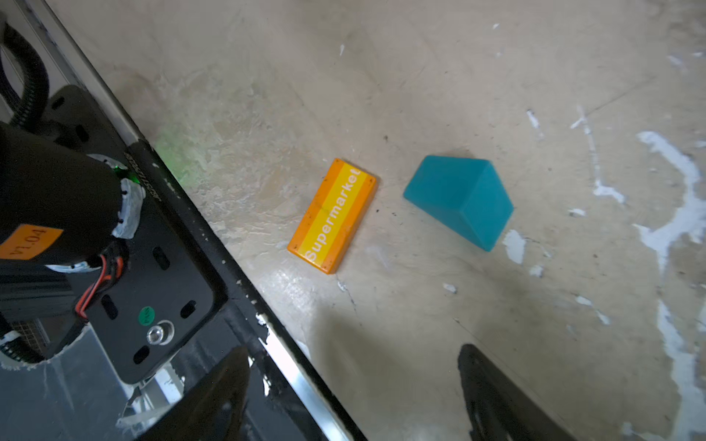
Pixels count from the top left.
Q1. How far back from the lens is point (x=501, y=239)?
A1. roughly 14 cm

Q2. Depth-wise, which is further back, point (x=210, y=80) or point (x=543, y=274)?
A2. point (x=210, y=80)

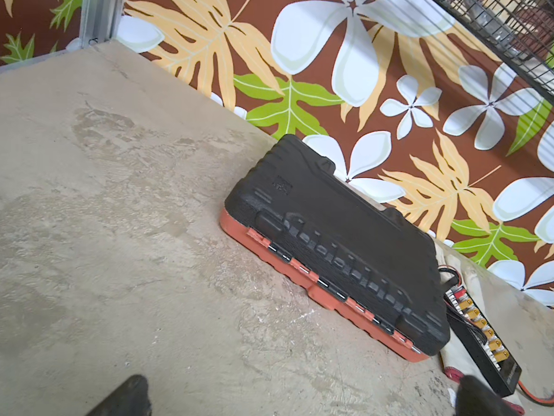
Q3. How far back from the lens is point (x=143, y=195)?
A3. roughly 32 cm

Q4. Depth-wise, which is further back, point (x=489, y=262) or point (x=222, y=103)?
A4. point (x=489, y=262)

